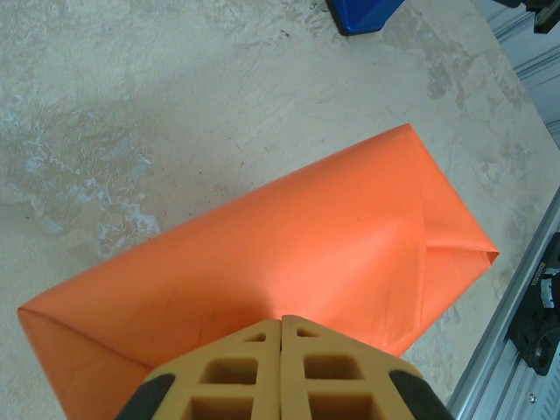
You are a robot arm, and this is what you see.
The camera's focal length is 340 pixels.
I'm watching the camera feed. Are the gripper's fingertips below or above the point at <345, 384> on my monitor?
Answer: Above.
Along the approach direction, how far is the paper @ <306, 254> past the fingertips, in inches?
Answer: Around 0.6 inches.
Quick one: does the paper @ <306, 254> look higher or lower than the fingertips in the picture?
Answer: Higher.
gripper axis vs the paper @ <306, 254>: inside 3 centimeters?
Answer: Yes.
